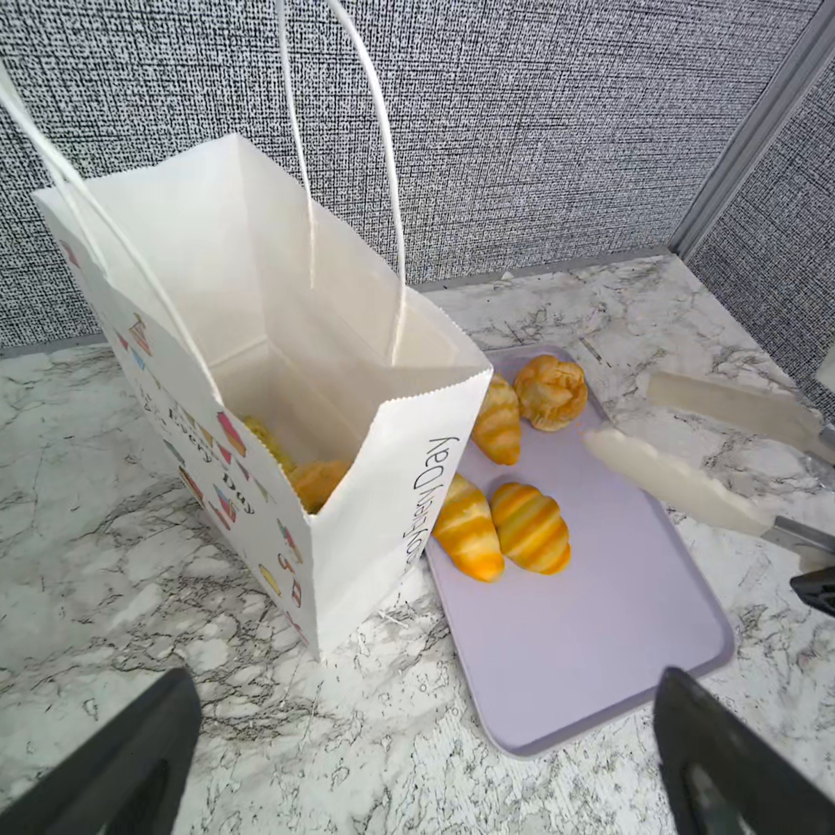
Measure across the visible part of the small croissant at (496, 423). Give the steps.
Actual span: about 9.1 cm
Edges: (496, 374), (496, 463)
Span in pixels = 463 - 374 = 89 px
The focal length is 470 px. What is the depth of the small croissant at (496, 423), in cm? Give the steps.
Depth = focal length * actual span / span in pixels = 470 * 9.1 / 89 = 48.1 cm
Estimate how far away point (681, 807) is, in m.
0.08
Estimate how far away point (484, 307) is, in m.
0.65
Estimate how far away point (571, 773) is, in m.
0.37
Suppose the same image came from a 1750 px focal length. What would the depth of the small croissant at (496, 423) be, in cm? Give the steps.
Depth = focal length * actual span / span in pixels = 1750 * 9.1 / 89 = 178.9 cm
